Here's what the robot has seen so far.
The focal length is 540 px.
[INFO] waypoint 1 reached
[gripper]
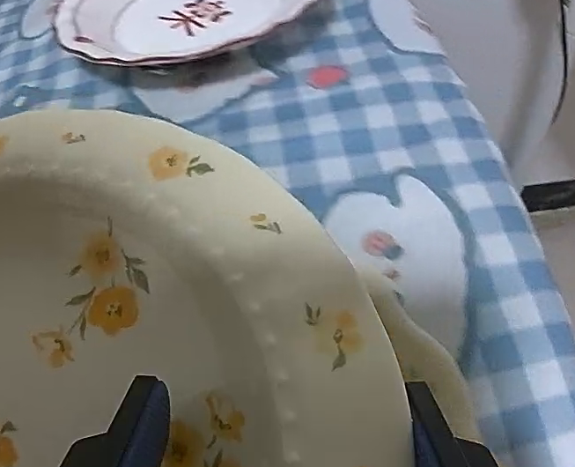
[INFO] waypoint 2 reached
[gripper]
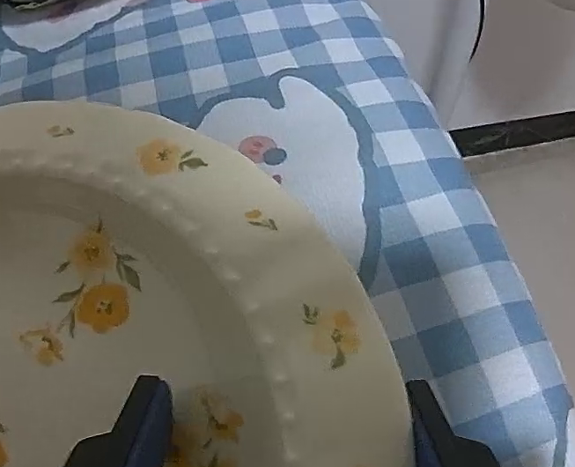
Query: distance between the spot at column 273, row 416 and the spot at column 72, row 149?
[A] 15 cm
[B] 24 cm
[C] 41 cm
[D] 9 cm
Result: D
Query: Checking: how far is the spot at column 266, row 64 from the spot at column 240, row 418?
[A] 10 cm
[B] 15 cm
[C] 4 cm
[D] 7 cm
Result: B
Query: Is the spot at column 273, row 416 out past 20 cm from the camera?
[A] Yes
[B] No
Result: B
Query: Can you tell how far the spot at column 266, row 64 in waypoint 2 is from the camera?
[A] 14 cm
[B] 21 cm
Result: B
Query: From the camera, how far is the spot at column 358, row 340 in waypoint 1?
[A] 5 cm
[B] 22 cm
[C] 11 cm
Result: C
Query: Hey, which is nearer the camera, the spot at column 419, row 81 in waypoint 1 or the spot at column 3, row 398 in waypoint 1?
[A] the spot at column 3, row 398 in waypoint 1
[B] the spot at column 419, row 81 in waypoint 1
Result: A
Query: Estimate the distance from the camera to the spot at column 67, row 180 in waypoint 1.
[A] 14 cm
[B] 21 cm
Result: A
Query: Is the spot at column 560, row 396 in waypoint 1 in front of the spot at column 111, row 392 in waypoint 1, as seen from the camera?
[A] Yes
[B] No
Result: B
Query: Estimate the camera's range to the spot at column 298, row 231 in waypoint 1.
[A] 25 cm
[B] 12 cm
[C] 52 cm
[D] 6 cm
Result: B
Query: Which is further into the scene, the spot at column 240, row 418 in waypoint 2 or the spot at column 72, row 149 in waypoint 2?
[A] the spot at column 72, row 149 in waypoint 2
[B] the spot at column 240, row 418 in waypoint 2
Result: A
